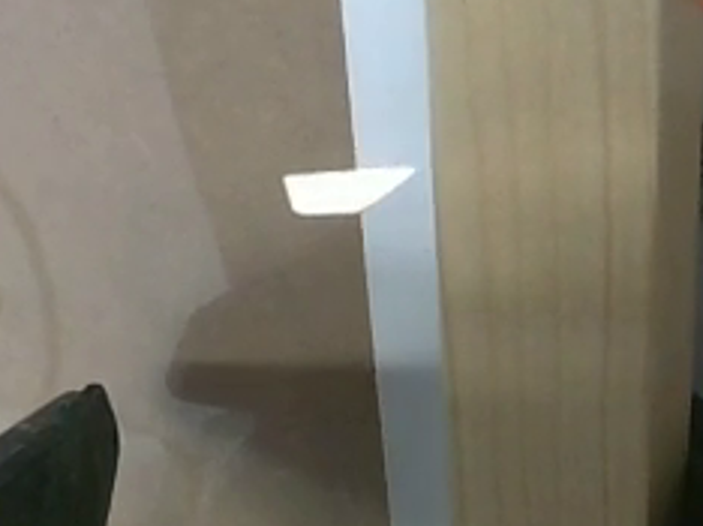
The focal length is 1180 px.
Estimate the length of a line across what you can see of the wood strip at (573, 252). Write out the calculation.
True size ≈ 2.2 cm
Edge pixels: (440, 252), (692, 252)
Size in pixels = 692 − 440 = 252 px
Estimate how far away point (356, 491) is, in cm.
14.7
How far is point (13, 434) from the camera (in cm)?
12.7
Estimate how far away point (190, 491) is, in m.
0.160
